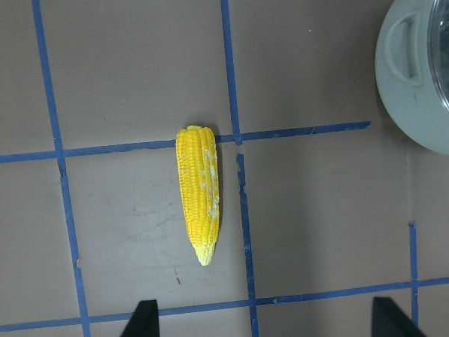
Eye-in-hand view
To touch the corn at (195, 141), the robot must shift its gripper 6.2 cm left, 7.9 cm up and 28.6 cm forward.
